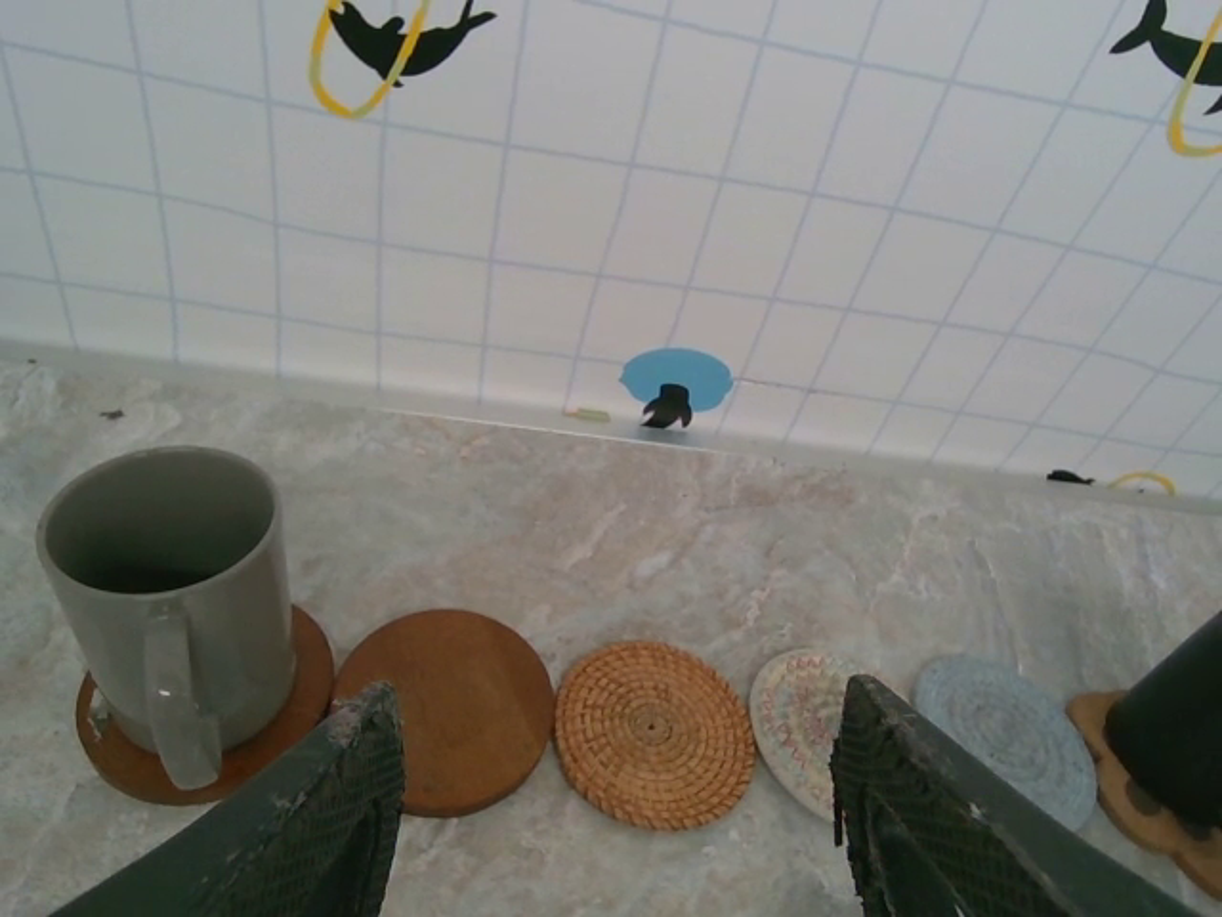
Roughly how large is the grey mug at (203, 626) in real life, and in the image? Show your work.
Real span ≈ 13.3 cm
Edge pixels: (127, 455), (252, 736)
Span in the image = √((252 - 127)² + (736 - 455)²) = 308 px
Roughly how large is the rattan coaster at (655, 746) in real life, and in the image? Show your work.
Real span ≈ 10.4 cm
Edge pixels: (556, 736), (751, 736)
Span in the image = 751 - 556 = 195 px
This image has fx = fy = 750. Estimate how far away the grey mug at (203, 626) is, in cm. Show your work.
Depth = focal length · real span / span in the image = 750 · 13.3 / 308 = 32.4 cm
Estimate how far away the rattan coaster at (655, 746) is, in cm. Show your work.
Depth = focal length · real span / span in the image = 750 · 10.4 / 195 = 40.0 cm
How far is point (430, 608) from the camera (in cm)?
42.5
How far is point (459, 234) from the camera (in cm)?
51.5
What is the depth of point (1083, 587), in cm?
55.2
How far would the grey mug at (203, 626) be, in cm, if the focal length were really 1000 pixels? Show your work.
Depth = focal length · real span / span in the image = 1000 · 13.3 / 308 = 43.2 cm
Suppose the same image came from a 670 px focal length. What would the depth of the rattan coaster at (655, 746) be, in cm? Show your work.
Depth = focal length · real span / span in the image = 670 · 10.4 / 195 = 35.7 cm
